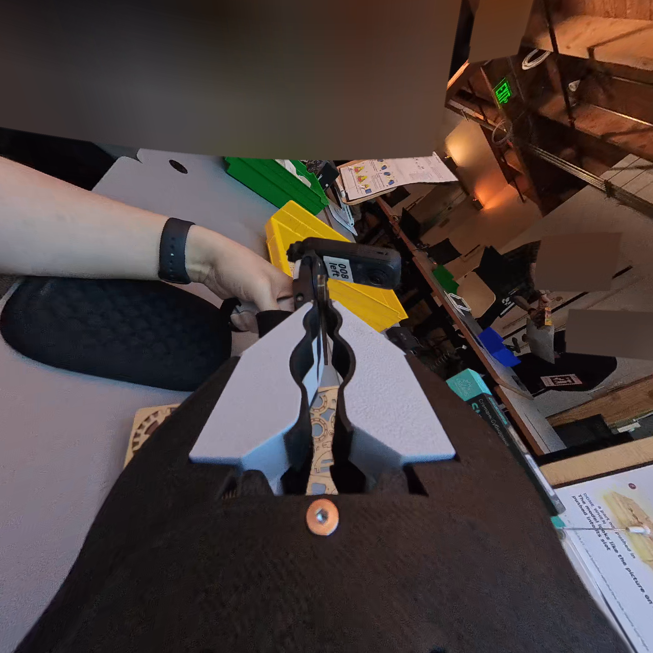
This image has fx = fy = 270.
hey which is further back, the spot at (483, 90) or the spot at (594, 44)
[a] the spot at (483, 90) [b] the spot at (594, 44)
[a] the spot at (483, 90)

Range to the spot at (55, 468)?
[a] 0.13 m [b] 0.19 m
[b] 0.19 m

At what distance from the camera does the spot at (648, 135) appear?
[a] 1.83 m [b] 3.36 m [c] 1.00 m [d] 0.54 m
[b] 3.36 m

